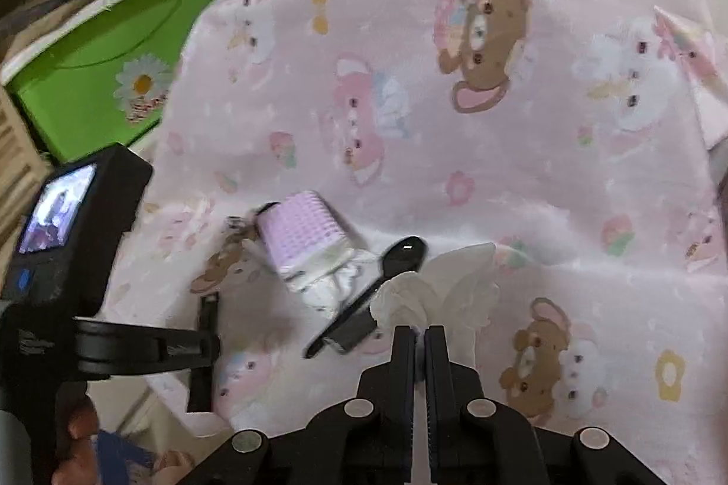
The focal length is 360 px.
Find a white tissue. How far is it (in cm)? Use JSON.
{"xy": [452, 291], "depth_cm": 14.7}
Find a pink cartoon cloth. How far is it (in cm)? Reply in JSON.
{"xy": [465, 43], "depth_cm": 17.9}
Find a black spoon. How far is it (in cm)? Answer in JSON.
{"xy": [406, 256], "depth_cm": 25.9}
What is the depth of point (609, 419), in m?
0.17
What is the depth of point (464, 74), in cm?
19.1
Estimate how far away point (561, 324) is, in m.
0.22
